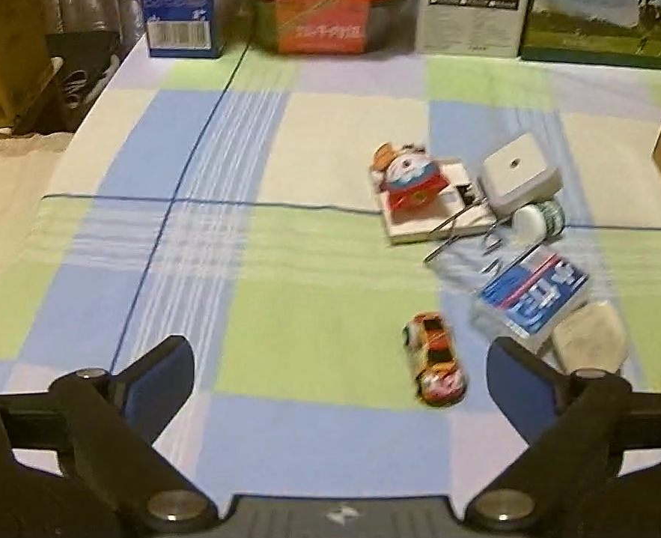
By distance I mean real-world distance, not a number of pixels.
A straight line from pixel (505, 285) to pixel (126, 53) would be 64.2 inches long.
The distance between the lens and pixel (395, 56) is 24.3 inches.
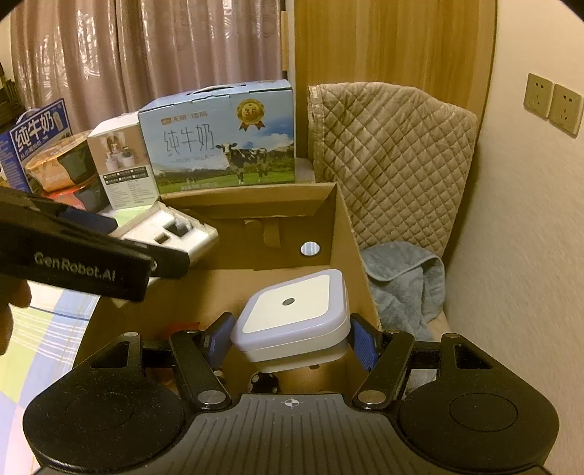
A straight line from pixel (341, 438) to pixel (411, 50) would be 26.5 inches long.
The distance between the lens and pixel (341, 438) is 1.7 inches.
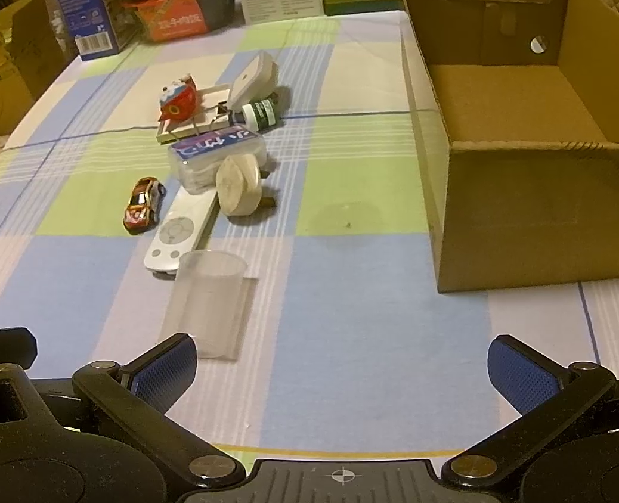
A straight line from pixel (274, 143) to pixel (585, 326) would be 13.3 inches long.
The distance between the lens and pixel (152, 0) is 23.4 inches.
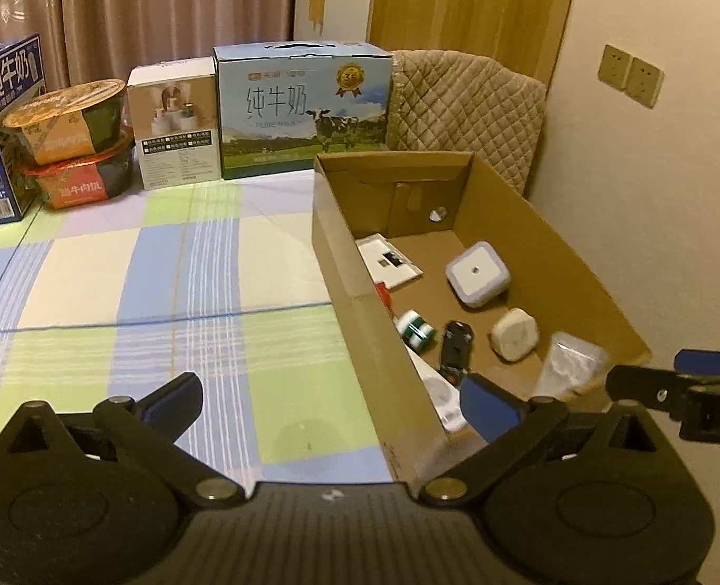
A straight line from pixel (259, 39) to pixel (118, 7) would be 22.8 inches long.
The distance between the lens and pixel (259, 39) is 49.6 inches.
